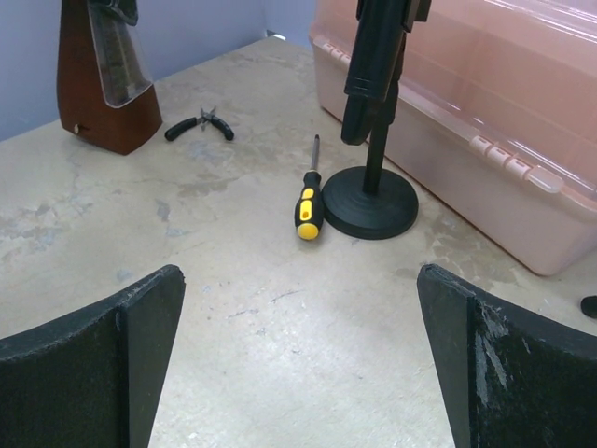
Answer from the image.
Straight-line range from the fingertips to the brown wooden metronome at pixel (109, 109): 44.9 cm.
